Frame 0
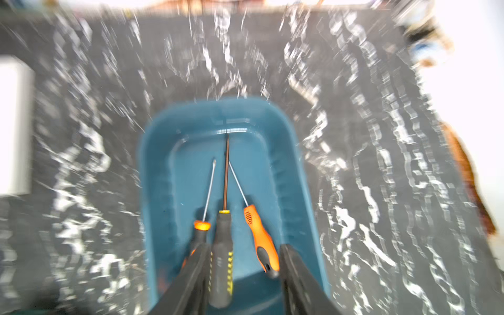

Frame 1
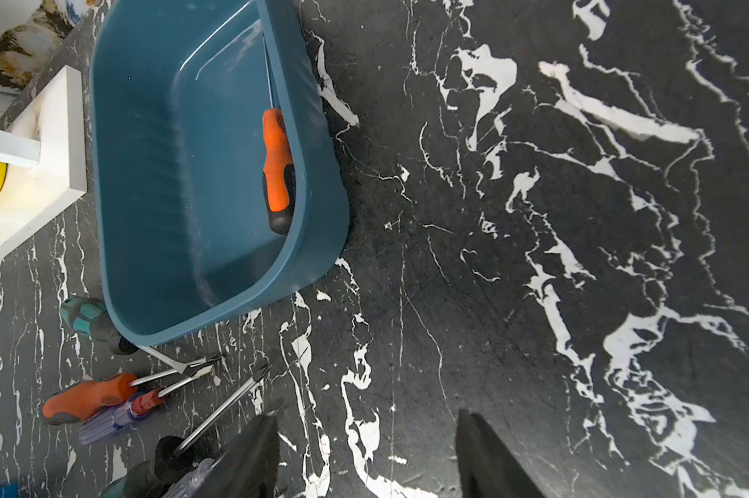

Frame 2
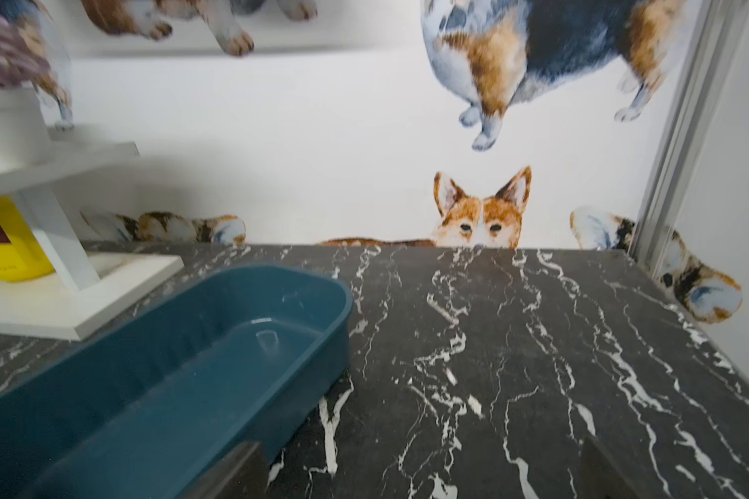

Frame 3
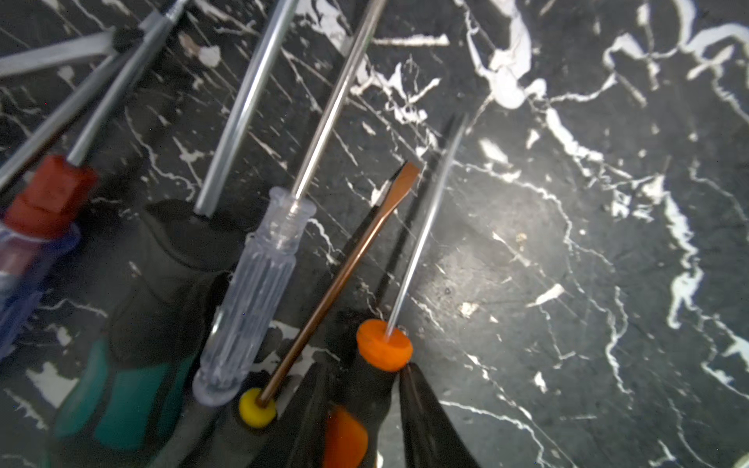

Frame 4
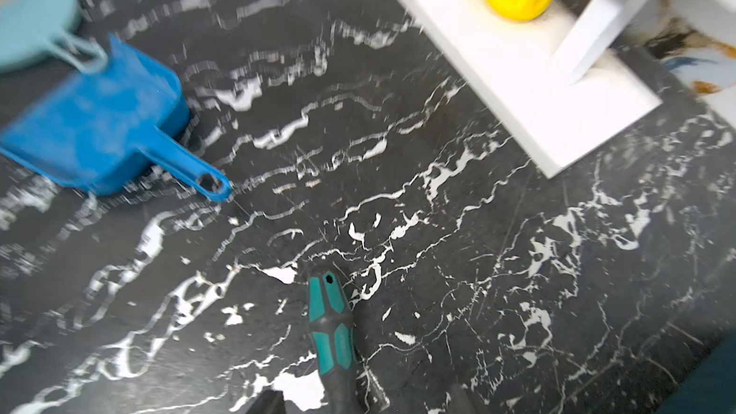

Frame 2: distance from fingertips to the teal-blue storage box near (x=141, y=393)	31.0 cm
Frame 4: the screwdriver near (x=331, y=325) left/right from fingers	left 2.5 cm
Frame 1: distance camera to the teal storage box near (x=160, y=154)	29.1 cm
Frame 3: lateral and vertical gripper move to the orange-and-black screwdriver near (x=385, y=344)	right 0.6 cm; up 1.6 cm
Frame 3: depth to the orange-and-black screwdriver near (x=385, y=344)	8.8 cm
